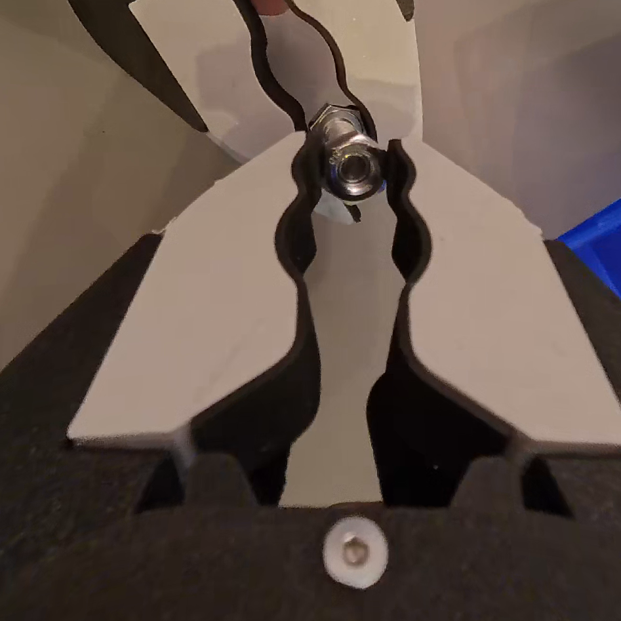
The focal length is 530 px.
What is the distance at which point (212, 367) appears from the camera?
0.074 metres

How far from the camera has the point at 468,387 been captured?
0.232ft

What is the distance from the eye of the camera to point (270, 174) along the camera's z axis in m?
0.105

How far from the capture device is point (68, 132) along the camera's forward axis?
0.268 meters

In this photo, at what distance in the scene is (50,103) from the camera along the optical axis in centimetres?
26.9

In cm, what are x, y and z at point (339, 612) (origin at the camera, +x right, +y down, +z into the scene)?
(0.3, 2.4, 5.2)

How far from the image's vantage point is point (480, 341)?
7.6 centimetres

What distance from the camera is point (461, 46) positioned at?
0.838 feet

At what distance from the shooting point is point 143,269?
8.8 cm

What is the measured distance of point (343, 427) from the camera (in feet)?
0.850
